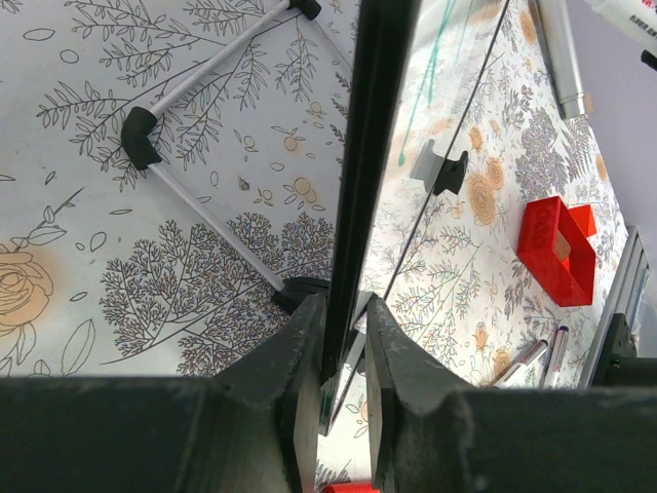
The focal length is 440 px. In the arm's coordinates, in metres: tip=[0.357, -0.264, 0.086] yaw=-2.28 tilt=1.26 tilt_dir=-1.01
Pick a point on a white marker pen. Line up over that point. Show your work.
White marker pen: pixel (642, 20)
Going straight down, the gripper lands at: (233, 323)
Error right in the picture ≈ 0.039 m
Error up in the picture ≈ 0.081 m
Picture right, in the arm's axes = (cos(yaw), sin(yaw)) = (cos(-2.28), sin(-2.28)) = (-0.651, -0.759)
Picture up, in the arm's axes = (-sin(yaw), cos(yaw)) = (0.759, -0.651)
Move = error right · picture right + error up · picture up = 0.039 · (-0.651, -0.759) + 0.081 · (0.759, -0.651) = (0.036, -0.082) m
New position = tip + move = (0.357, -0.264) + (0.036, -0.082) = (0.393, -0.346) m
Length of the move = √(0.036² + (-0.082)²) = 0.090 m
Lined up already (within 0.02 m)? 0.090 ≥ 0.02, so no
